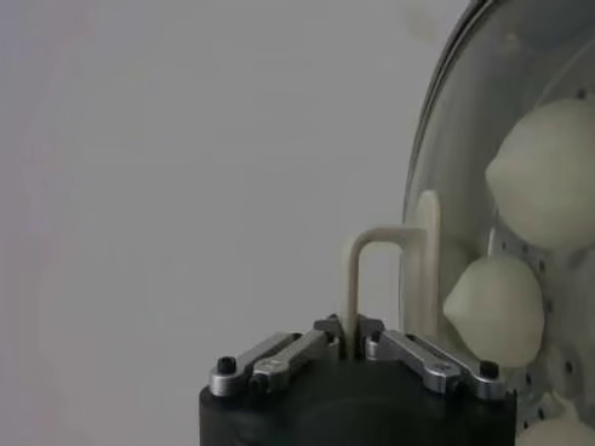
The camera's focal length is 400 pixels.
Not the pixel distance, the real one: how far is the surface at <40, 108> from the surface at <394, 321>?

approx. 19.8 in

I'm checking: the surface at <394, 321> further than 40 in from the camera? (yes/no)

no

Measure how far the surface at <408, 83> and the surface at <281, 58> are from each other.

approx. 6.5 in

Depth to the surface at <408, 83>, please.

approx. 19.6 in

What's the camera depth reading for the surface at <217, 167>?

approx. 19.5 in

